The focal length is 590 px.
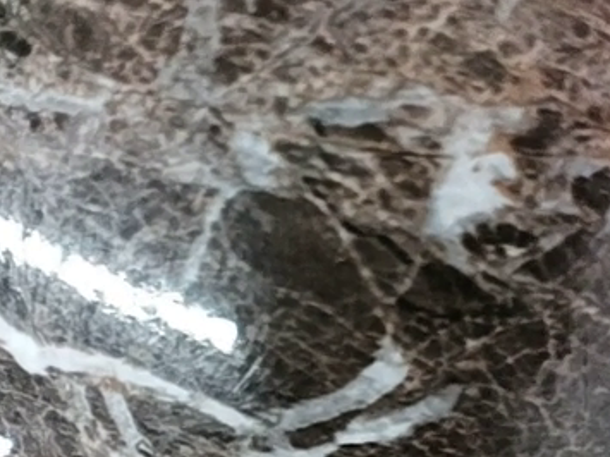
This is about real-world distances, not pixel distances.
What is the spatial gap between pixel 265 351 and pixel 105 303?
2.4cm

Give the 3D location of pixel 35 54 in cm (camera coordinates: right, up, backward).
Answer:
(-3.5, 2.2, -6.8)

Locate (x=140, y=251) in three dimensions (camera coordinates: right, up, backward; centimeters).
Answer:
(-2.2, -0.3, -7.5)

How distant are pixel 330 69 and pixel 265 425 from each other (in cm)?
5.1

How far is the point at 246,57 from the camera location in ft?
0.211

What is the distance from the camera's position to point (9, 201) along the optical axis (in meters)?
0.076

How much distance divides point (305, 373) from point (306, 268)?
16mm

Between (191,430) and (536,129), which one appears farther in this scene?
(191,430)

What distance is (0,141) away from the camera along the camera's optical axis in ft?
0.238

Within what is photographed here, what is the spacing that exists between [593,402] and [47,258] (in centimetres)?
8.0

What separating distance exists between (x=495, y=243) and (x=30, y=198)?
0.061 metres

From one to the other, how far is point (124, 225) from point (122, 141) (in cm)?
1.1

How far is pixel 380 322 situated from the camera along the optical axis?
0.242 ft

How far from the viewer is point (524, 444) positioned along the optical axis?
78 mm

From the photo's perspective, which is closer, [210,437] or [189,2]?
[189,2]

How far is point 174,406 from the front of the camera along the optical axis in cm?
8.4

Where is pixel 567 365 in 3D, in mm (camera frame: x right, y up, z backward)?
(35, -18, -72)

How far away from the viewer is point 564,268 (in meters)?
0.067

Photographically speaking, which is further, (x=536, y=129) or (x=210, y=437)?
(x=210, y=437)

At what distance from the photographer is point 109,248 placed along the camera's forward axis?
0.076 metres

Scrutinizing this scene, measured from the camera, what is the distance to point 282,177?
0.069 meters
